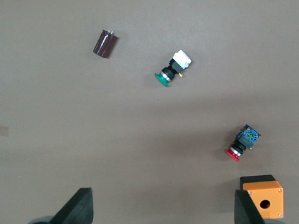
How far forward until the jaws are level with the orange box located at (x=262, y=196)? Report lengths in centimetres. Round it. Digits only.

32

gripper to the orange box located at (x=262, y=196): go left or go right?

right

